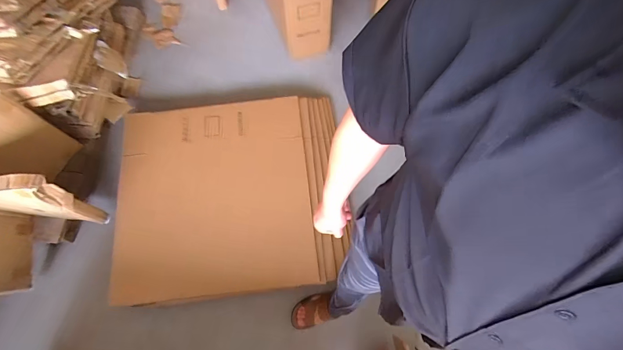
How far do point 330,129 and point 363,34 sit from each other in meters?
1.127

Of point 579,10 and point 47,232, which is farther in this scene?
point 47,232

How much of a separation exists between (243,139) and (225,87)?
0.476 metres

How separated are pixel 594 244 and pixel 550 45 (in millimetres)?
125

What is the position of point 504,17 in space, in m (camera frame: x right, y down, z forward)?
(0.112, -0.092, 0.188)

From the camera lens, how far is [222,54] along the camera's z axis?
5.497 feet

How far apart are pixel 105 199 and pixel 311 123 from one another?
0.999 metres

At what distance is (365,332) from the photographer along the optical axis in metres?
1.147

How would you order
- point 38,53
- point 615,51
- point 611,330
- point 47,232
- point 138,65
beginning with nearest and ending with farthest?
point 615,51 < point 611,330 < point 38,53 < point 47,232 < point 138,65

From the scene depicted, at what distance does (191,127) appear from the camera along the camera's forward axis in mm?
1478

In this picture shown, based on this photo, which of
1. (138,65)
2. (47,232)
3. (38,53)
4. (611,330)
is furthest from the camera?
(138,65)

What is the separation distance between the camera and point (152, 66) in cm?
163.5

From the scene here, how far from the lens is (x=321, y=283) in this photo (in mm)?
1253

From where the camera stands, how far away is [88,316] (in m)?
1.367

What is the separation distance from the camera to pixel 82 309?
1.365 m

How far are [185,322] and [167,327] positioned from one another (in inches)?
2.55

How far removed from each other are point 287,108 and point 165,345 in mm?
1083

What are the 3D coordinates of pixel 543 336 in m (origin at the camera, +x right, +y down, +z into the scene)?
(0.199, 0.139, 0.277)

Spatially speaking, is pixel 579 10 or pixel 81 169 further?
pixel 81 169

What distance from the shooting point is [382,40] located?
1.030 ft

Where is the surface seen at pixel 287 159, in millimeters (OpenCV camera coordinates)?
(-109, -72, 1460)

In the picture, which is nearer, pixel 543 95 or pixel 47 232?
pixel 543 95

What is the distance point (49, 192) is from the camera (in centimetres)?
104.1
